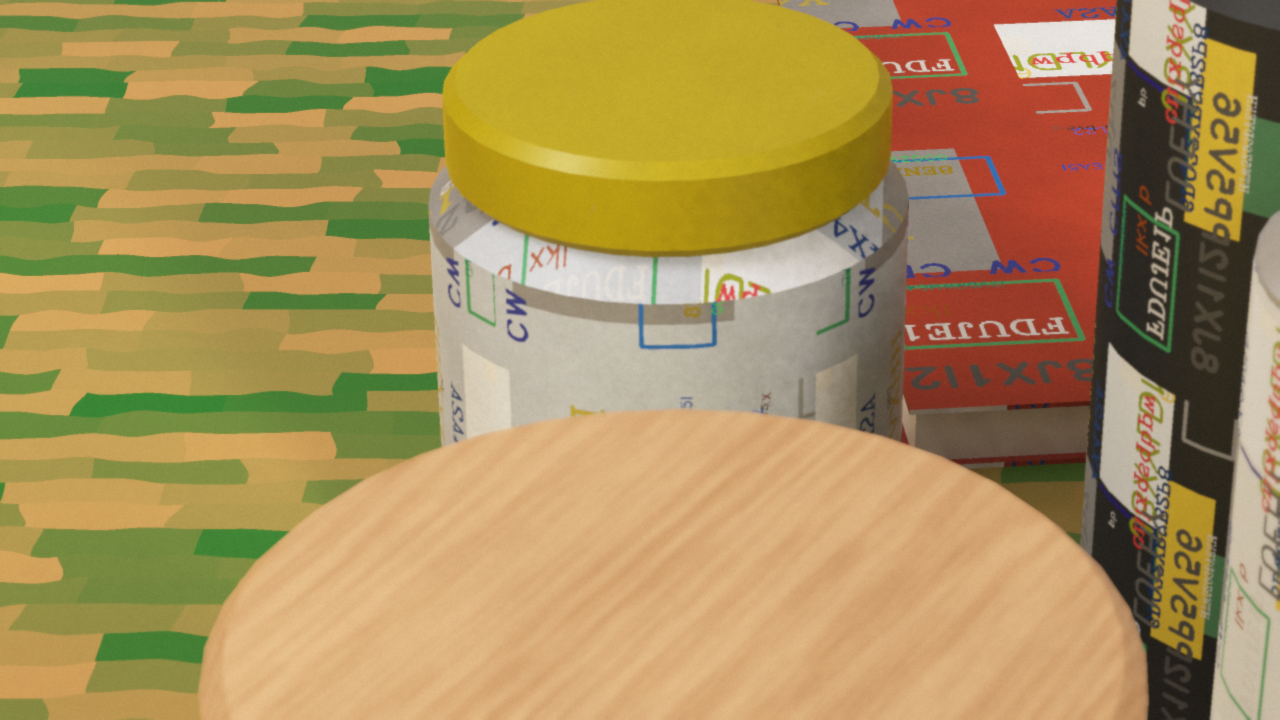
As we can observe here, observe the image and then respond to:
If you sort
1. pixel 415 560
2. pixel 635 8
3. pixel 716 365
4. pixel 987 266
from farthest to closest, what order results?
pixel 987 266
pixel 635 8
pixel 716 365
pixel 415 560

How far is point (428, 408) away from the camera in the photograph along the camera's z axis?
1.836ft

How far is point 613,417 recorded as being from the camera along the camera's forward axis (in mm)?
272

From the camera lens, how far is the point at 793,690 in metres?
0.23

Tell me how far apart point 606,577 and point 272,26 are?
1.637 ft

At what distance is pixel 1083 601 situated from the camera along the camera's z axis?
0.24m

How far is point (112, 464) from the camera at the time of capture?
1.782ft

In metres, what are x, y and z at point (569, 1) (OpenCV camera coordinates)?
(-0.018, -0.090, 0.740)

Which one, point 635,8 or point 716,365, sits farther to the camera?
point 635,8

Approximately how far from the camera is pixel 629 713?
231mm

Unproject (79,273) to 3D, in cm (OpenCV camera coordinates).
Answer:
(-11.6, -1.8, 61.2)

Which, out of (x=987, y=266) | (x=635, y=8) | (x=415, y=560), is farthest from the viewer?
(x=987, y=266)

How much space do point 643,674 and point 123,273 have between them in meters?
0.39

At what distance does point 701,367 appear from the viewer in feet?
1.40

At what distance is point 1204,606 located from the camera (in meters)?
0.42

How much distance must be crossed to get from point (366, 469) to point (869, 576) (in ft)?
0.99

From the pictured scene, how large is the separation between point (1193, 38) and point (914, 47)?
291 millimetres

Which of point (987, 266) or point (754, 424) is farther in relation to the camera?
point (987, 266)

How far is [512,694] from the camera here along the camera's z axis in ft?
0.77

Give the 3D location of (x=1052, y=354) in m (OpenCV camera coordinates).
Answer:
(0.076, -0.001, 0.548)

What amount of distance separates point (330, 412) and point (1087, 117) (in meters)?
0.19

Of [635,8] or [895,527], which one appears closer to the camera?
[895,527]
